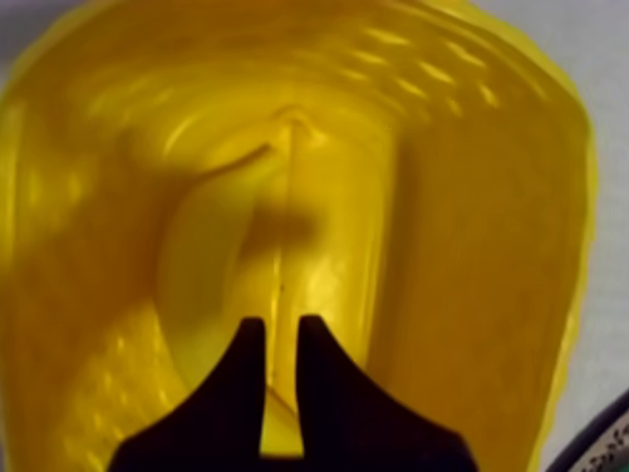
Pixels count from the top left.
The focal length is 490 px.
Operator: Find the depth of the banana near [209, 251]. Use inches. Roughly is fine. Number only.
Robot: 9
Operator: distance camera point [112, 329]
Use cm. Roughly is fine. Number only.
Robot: 20
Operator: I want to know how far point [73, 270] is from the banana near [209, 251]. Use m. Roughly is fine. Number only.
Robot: 0.07
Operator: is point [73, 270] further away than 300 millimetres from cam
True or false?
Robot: false
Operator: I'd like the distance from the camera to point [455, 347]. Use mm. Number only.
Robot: 202
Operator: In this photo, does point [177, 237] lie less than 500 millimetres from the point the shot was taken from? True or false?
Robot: true
